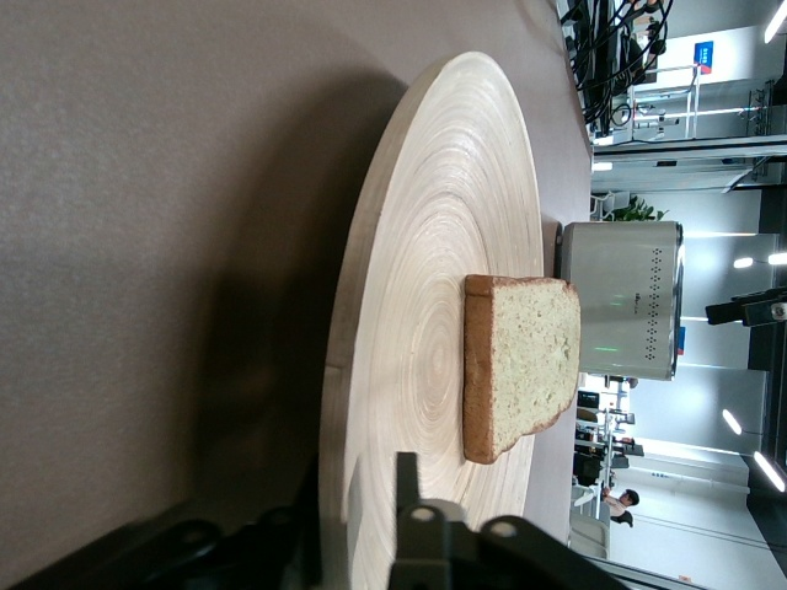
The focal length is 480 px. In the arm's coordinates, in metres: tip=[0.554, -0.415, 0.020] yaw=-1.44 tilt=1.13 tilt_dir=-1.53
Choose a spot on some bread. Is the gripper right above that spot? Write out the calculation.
Bread: pixel (520, 320)
Spot straight below the gripper: (363, 479)
Offset right in the image ~ 0.177 m
Offset up in the image ~ 0.022 m
Image right, in the arm's axes = (cos(yaw), sin(yaw)) = (cos(-1.44), sin(-1.44)) = (0.130, -0.991)
Image up, in the arm's axes = (-sin(yaw), cos(yaw)) = (0.991, 0.130)
Move = offset right * image right + offset up * image up = 0.177 * (0.130, -0.991) + 0.022 * (0.991, 0.130) = (0.045, -0.173) m
Goal = tip + move = (0.554, -0.415) + (0.045, -0.173) = (0.599, -0.588) m
Length of the move = sqrt(0.045**2 + (-0.173)**2) = 0.179 m
Lined up (within 0.02 m)? 0.179 >= 0.02, so no
